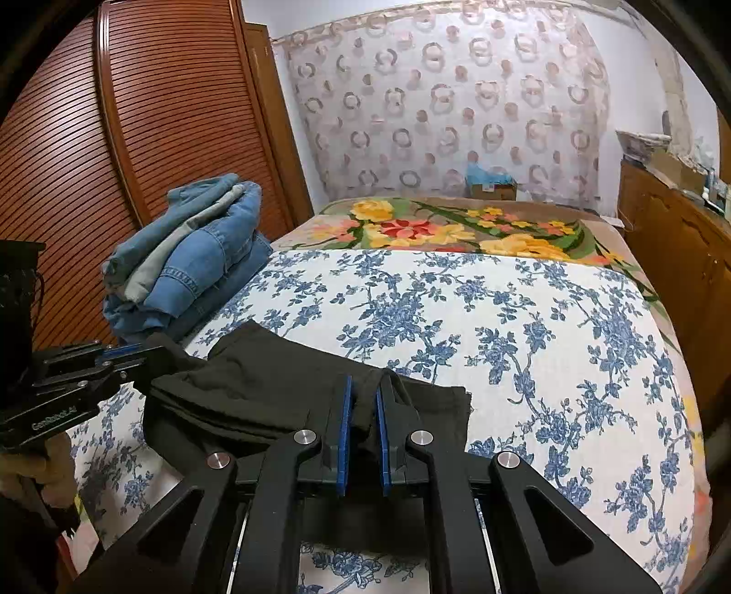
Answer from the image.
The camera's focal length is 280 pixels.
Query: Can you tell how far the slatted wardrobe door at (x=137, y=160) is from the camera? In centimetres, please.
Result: 67.0cm
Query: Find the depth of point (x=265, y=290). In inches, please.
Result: 15.4in
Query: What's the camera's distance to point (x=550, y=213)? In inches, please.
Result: 42.3in
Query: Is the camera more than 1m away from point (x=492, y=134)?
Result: yes
